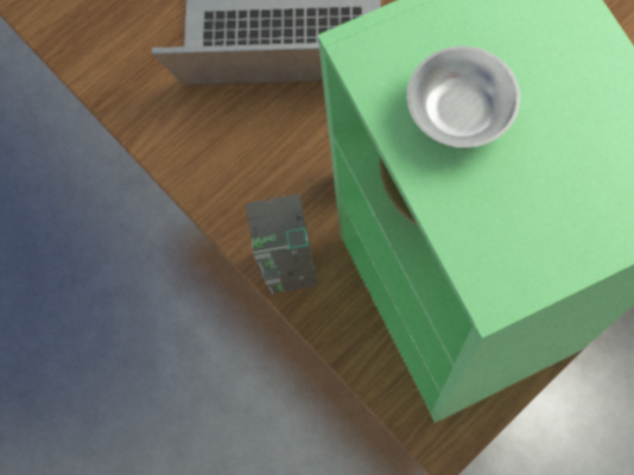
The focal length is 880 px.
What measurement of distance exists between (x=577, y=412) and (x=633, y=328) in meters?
0.249

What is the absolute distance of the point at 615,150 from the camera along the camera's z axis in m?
0.750

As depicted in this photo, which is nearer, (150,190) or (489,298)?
(489,298)

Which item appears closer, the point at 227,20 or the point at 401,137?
the point at 401,137

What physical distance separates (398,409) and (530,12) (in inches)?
25.65

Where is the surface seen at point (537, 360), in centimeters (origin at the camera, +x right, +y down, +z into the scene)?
(27.7, 15.4, 110.0)

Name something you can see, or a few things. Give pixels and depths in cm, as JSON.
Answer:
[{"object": "box", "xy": [281, 244], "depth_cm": 114.3}, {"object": "laptop", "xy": [266, 18], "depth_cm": 146.6}, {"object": "bowl", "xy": [463, 96], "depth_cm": 77.0}]

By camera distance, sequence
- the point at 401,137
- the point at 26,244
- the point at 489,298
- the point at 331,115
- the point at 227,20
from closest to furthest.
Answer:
the point at 489,298, the point at 401,137, the point at 331,115, the point at 227,20, the point at 26,244

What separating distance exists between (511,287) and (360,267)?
608mm

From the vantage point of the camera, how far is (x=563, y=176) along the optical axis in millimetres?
745

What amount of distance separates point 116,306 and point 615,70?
163.4cm

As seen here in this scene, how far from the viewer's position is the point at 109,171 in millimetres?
2303

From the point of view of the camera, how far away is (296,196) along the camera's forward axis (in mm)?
1163

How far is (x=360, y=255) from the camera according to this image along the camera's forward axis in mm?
1323

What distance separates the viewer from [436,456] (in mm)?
1237

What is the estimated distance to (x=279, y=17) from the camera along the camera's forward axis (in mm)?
1464

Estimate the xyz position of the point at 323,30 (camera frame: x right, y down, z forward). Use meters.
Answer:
(0.011, -0.341, 1.451)

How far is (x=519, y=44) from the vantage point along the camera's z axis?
78.8 cm
